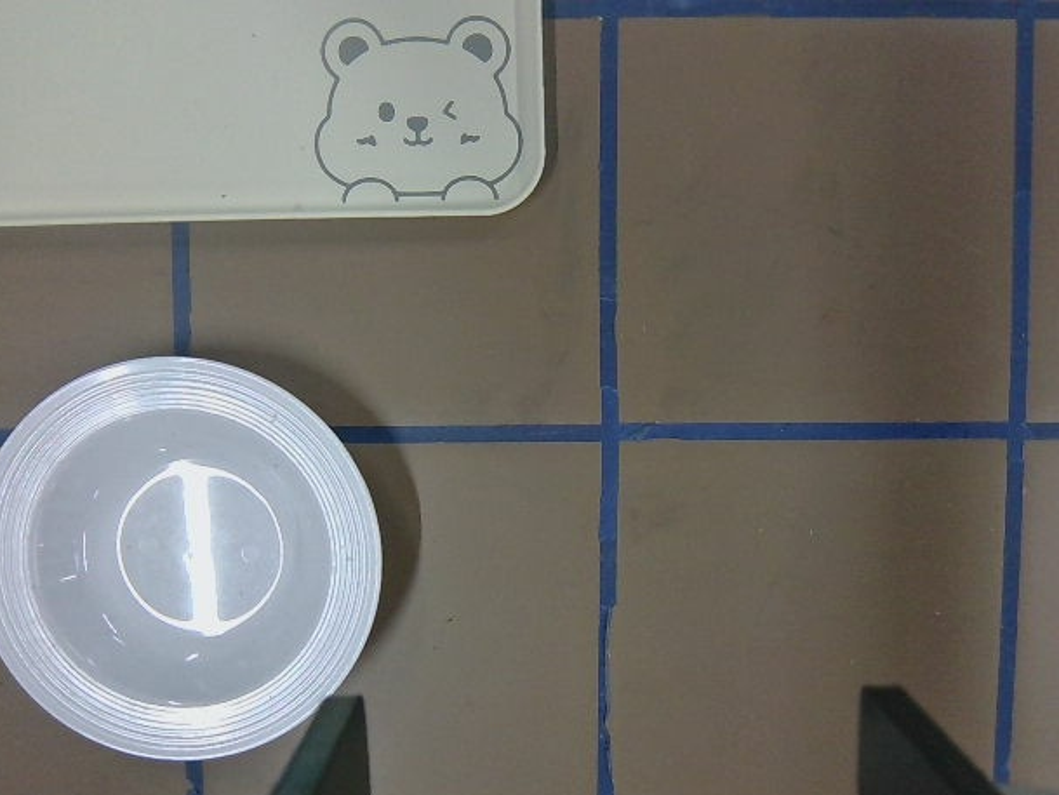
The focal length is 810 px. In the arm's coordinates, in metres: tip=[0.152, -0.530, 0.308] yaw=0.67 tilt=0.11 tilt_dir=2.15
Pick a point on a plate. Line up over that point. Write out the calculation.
Plate: at (174, 576)
Spot straight below the gripper: (565, 516)
Offset right in the picture ≈ -0.229 m
Offset up in the picture ≈ -0.028 m
Picture right, in the arm's axes = (cos(yaw), sin(yaw)) = (cos(0.67), sin(0.67)) = (0.784, 0.621)
Picture up, in the arm's axes = (-sin(yaw), cos(yaw)) = (-0.621, 0.784)
Move = offset right × picture right + offset up × picture up = -0.229 × (0.784, 0.621) + (-0.028) × (-0.621, 0.784) = (-0.162, -0.164) m
Target = tip + move = (0.152, -0.530) + (-0.162, -0.164) = (-0.010, -0.694) m
Distance to move = √((-0.162)² + (-0.164)²) = 0.231 m
Lined up before moving (within 0.02 m)? 0.231 ≥ 0.02, so no
